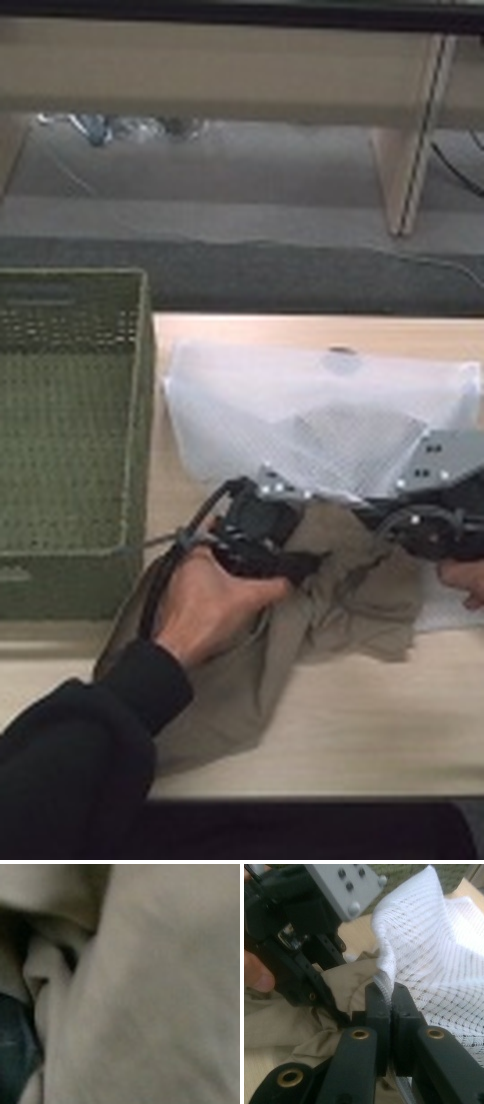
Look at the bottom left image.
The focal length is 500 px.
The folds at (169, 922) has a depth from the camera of 5.9 centimetres.
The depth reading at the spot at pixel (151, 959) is 6.0 centimetres.
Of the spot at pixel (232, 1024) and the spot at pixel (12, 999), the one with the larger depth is the spot at pixel (12, 999).
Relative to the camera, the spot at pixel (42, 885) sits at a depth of 7.4 centimetres.
